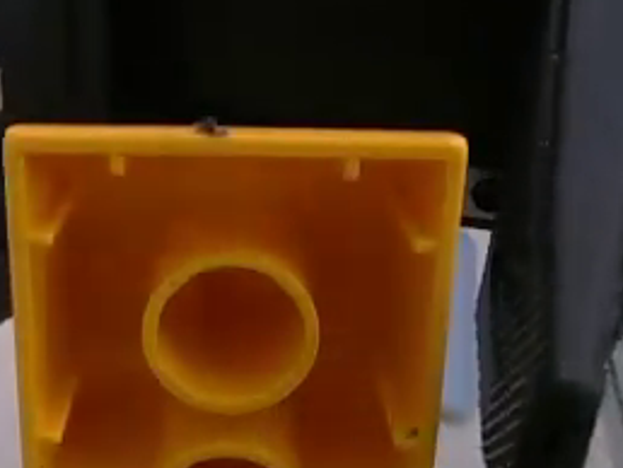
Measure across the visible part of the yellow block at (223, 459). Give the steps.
Physical span ≈ 3.3 cm
Edges: (22, 459), (433, 459)
Apparent span = 433 - 22 = 411 px
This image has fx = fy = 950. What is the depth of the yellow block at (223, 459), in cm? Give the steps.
Depth = focal length * physical span / apparent span = 950 * 3.3 / 411 = 7.6 cm
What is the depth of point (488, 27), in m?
0.127
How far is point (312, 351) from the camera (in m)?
0.072
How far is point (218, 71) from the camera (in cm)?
13.6
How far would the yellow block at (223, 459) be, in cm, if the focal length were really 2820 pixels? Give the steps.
Depth = focal length * physical span / apparent span = 2820 * 3.3 / 411 = 22.6 cm
